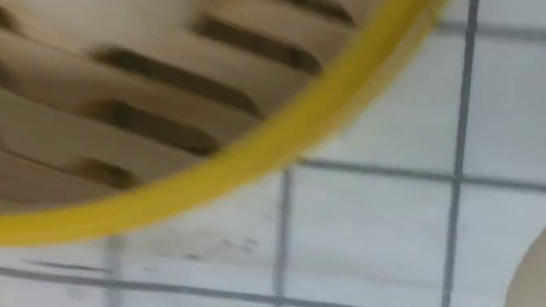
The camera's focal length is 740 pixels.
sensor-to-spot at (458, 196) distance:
0.19m
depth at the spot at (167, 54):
0.17m
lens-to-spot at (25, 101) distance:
0.18m
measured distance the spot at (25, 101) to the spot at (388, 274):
0.10m
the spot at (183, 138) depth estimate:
0.18m
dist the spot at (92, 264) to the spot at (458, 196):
0.10m
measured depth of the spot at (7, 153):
0.18m
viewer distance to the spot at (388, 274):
0.20m
